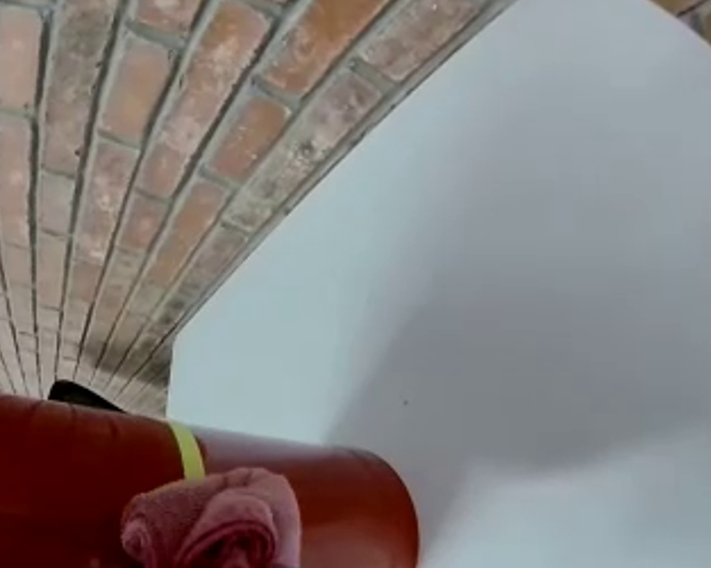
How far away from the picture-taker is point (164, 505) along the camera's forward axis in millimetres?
69

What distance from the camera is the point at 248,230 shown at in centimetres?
46.9

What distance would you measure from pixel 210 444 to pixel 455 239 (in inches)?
8.33

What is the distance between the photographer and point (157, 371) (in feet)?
2.73

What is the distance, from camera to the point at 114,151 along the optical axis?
324mm

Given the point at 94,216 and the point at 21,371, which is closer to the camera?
the point at 94,216

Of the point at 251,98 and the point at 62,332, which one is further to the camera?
the point at 62,332

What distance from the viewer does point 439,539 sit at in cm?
18.0

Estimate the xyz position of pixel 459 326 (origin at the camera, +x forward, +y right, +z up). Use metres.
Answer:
(0.237, 0.067, -0.024)

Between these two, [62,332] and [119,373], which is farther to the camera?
[119,373]

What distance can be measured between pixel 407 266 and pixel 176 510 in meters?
0.24

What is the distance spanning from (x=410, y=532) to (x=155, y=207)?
0.44 m

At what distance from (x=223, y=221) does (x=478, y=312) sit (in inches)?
13.38

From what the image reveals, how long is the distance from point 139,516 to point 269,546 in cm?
3.9

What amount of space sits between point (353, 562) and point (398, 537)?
1.58 inches

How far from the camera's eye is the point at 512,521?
6.44 inches

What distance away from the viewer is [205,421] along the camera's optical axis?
0.44 meters

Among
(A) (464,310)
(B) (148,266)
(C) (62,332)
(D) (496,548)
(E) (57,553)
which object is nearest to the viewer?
(E) (57,553)

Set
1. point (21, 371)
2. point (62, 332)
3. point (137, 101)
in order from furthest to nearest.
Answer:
point (21, 371) → point (62, 332) → point (137, 101)

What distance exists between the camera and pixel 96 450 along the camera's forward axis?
3.58 inches

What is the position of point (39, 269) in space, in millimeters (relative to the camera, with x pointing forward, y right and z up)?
(420, -497, 63)

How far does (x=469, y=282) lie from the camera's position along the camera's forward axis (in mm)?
245

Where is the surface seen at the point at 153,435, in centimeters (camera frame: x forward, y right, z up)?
(11.9, -8.3, -6.3)
